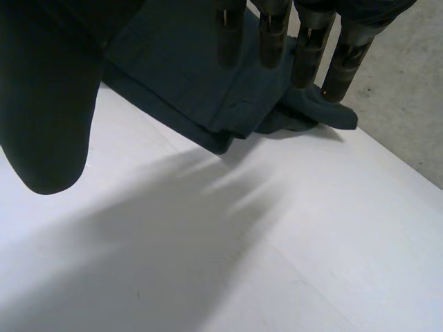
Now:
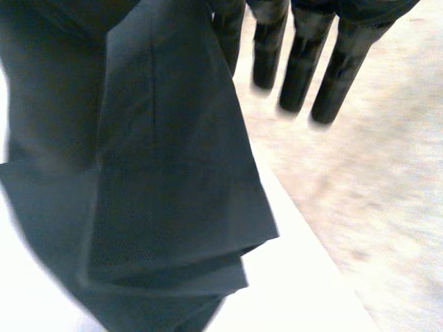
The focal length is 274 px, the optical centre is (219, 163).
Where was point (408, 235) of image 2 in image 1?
[412, 49]
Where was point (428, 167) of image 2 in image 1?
out of view
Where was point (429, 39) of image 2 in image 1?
out of view
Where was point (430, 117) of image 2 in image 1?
out of view
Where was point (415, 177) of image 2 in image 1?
out of view
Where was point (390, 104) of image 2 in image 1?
out of view
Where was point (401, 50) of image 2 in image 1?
out of view
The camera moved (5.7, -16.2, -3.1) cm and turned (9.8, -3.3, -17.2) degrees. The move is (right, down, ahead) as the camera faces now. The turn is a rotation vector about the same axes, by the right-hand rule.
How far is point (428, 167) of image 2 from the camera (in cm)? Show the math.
Same point in image 1: out of view, so can't triangulate
Estimated depth ≈ 56.2 cm
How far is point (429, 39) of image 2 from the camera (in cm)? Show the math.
Same point in image 1: out of view, so can't triangulate
Estimated depth ≈ 57.4 cm
